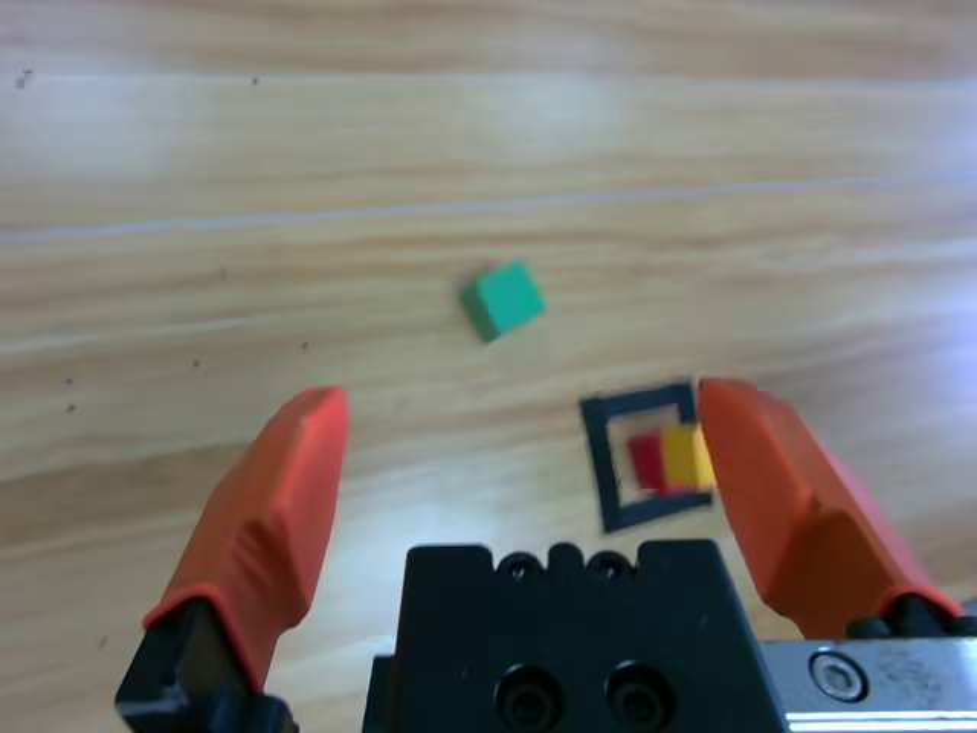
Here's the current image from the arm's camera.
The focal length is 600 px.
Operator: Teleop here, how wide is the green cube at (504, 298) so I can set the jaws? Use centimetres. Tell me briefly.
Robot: Around 4.9 cm, I'd say.
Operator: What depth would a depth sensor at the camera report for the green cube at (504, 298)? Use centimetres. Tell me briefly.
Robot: Looks like 39.9 cm.
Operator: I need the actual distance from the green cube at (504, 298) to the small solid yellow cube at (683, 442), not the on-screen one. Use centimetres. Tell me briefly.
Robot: Approximately 15.2 cm.
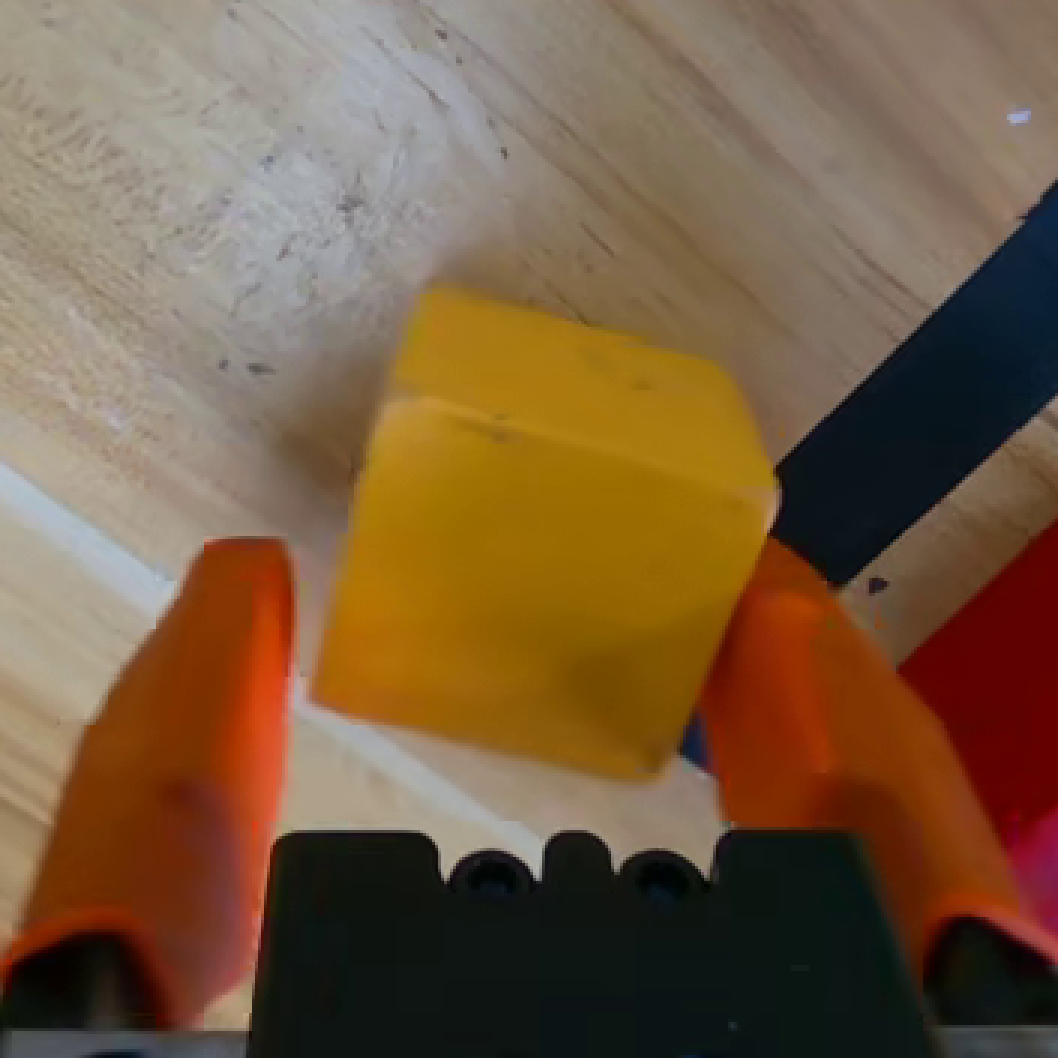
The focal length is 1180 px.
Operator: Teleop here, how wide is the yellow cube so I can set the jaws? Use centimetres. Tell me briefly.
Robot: Around 3.9 cm, I'd say.
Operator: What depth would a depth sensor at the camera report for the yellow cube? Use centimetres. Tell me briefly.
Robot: Looks like 11.5 cm.
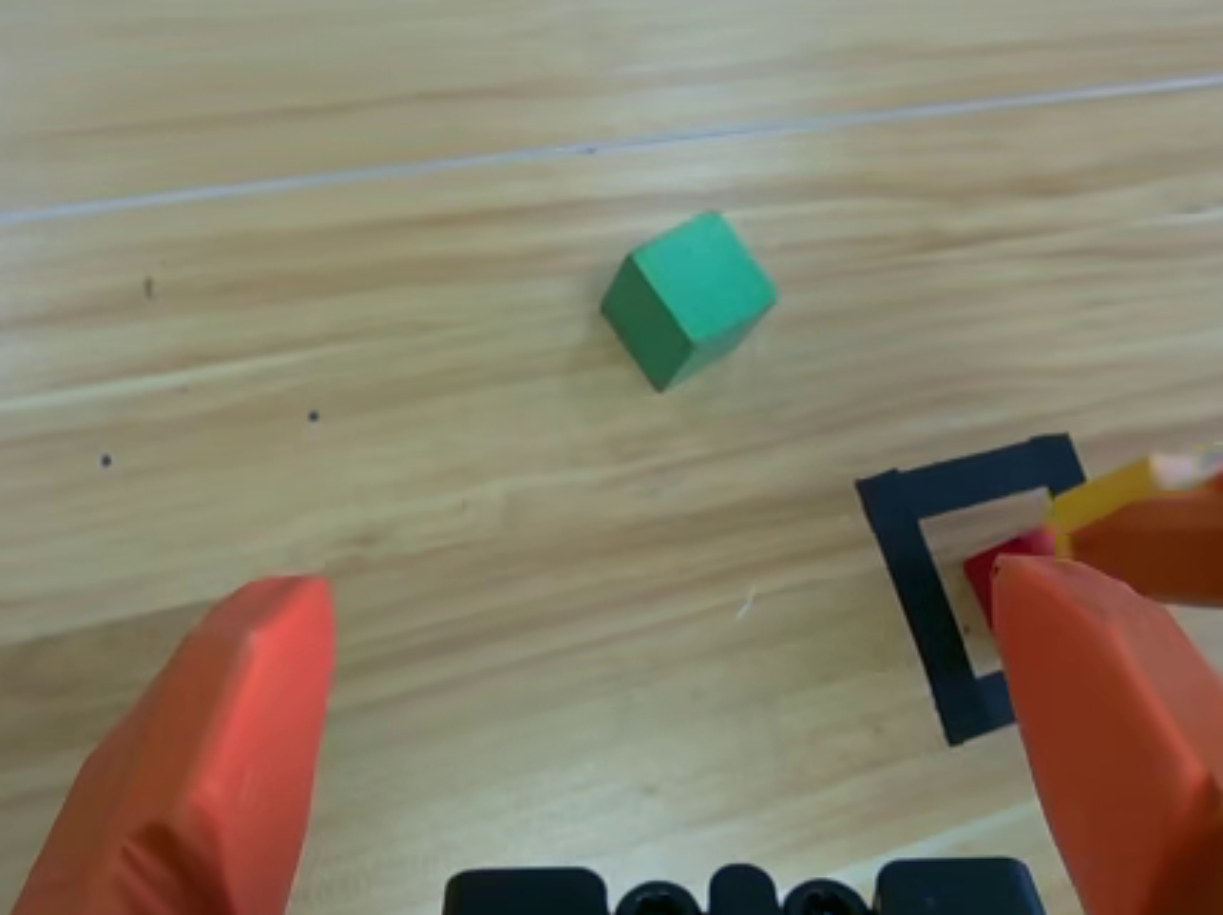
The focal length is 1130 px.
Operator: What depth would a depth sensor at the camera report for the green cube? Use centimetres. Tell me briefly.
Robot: Looks like 38.2 cm.
